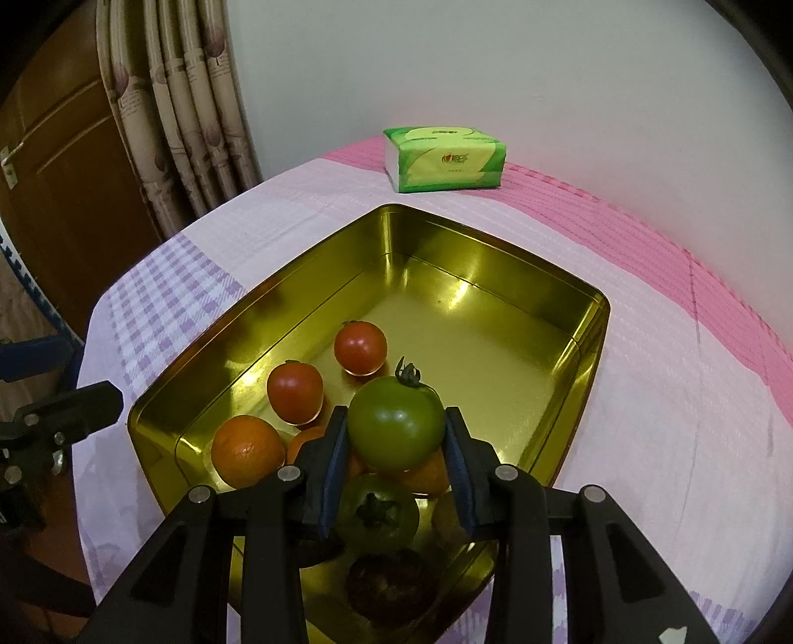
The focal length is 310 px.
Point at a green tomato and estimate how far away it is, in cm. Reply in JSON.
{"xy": [397, 429], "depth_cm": 10.0}
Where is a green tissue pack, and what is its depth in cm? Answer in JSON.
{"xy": [444, 158], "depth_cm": 30.1}
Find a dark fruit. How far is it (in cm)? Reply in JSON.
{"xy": [389, 587], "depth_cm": 8.9}
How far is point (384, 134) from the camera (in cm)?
33.6
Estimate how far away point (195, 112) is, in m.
0.620
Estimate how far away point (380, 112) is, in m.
0.476
